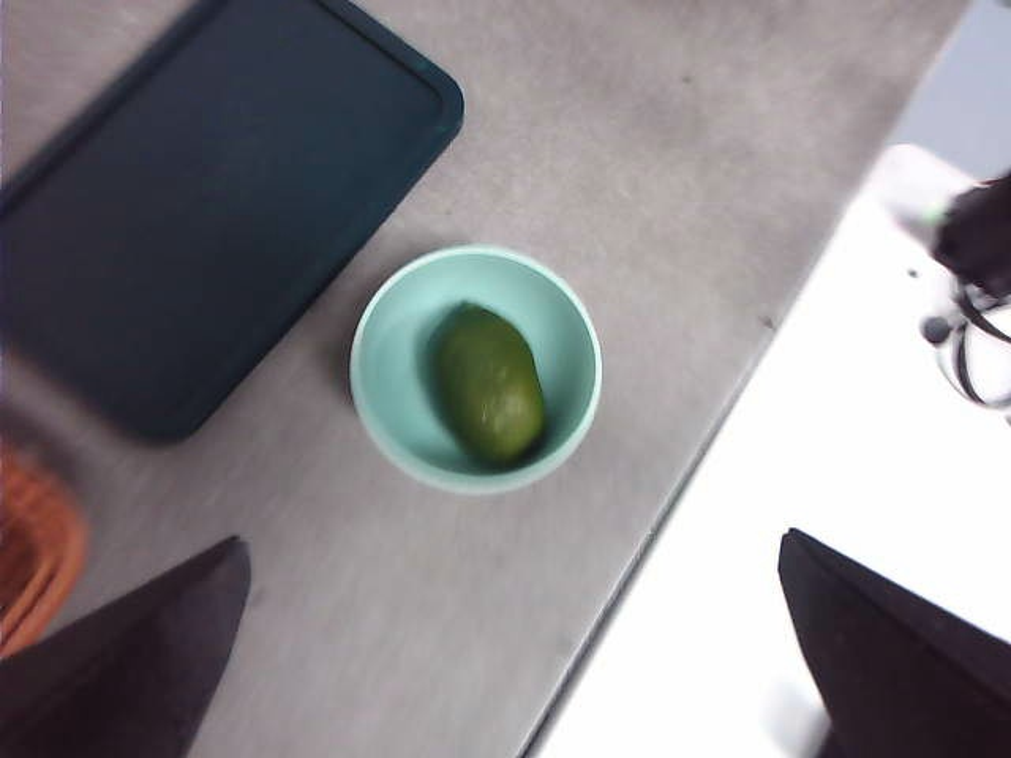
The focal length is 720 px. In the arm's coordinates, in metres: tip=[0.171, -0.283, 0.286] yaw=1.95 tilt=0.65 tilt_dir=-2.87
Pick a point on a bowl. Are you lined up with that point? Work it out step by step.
Bowl: pixel (563, 379)
Spot straight below the gripper: (482, 578)
Offset right in the picture ≈ 0.040 m
Offset up in the picture ≈ 0.097 m
Picture right, in the arm's axes = (cos(yaw), sin(yaw)) = (cos(1.95), sin(1.95)) = (-0.370, 0.929)
Picture up, in the arm's axes = (-sin(yaw), cos(yaw)) = (-0.929, -0.370)
Move = offset right · picture right + offset up · picture up = 0.040 · (-0.370, 0.929) + 0.097 · (-0.929, -0.370) = (-0.105, 0.001) m
Target = tip + move = (0.171, -0.283) + (-0.105, 0.001) = (0.066, -0.282) m
Length of the move = √((-0.105)² + 0.001²) = 0.105 m
Lined up (within 0.02 m)? 0.105 ≥ 0.02, so no
